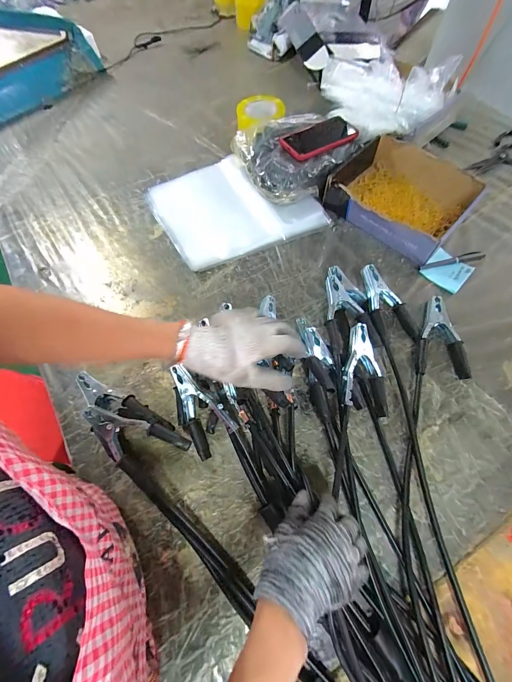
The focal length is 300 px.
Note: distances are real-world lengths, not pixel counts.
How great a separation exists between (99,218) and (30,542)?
663mm

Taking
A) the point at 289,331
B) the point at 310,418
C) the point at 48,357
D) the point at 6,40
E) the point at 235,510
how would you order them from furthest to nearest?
the point at 6,40 > the point at 310,418 > the point at 235,510 > the point at 289,331 > the point at 48,357

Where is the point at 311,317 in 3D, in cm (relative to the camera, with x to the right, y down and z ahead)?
(10.1, -4.3, 54.0)

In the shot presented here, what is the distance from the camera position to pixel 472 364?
493 mm

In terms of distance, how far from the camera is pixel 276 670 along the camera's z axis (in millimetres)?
228

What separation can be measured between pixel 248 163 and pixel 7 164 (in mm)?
640

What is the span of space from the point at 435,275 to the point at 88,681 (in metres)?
0.658

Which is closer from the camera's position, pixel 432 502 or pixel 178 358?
pixel 178 358

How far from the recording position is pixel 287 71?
81.7cm

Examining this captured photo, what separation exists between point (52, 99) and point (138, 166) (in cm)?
45.4

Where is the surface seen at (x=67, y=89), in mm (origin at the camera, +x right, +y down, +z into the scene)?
(-557, -743, 876)

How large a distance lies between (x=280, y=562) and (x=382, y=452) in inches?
9.39

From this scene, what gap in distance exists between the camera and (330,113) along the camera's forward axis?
26.00 inches

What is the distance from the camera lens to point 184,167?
2.331ft

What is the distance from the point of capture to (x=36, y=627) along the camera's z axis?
0.152 meters

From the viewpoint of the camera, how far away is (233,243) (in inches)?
23.67

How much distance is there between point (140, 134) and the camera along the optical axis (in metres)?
0.781

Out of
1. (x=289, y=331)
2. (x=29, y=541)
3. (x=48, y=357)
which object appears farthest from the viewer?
(x=289, y=331)

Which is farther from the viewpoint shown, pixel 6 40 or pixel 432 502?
pixel 6 40

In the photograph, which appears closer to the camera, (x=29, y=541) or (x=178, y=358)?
(x=29, y=541)

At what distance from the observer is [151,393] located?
1.627 ft

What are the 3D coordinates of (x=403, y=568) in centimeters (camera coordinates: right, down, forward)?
(19.7, 30.2, 39.4)

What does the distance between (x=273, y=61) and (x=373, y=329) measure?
2.913ft
